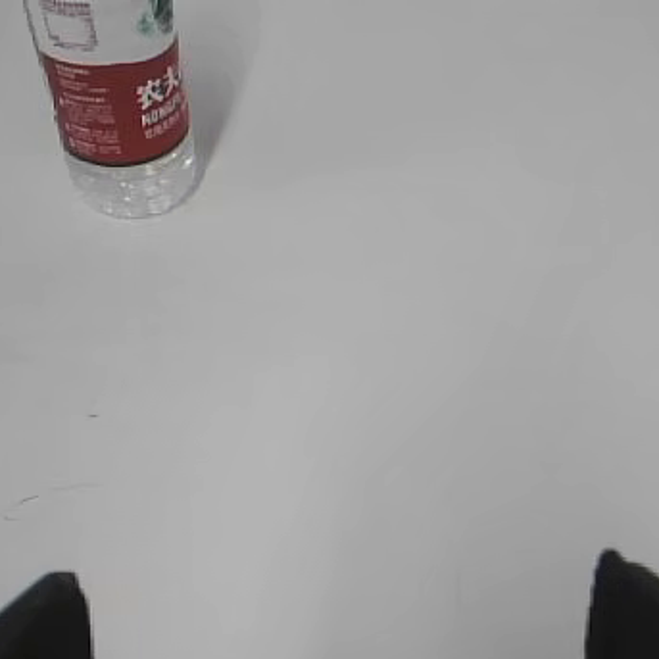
How far apart are the fingertips and the bottle at (108, 52) (cm)? A rough figure will do. Answer in JSON.
Answer: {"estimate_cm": 35}
